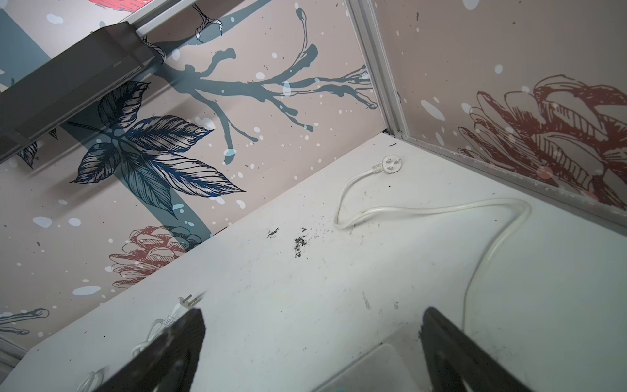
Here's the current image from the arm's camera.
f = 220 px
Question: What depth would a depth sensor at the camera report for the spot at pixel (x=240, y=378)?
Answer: 25.3 cm.

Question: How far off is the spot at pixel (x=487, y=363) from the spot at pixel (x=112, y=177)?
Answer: 70.2 cm.

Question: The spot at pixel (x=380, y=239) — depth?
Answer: 30.7 cm.

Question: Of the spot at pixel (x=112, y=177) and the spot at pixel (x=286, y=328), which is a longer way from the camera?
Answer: The spot at pixel (x=112, y=177).

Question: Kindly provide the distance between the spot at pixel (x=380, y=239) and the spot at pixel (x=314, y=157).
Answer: 34.0 cm.

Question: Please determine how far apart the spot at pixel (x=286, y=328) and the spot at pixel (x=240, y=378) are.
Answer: 7.0 cm.

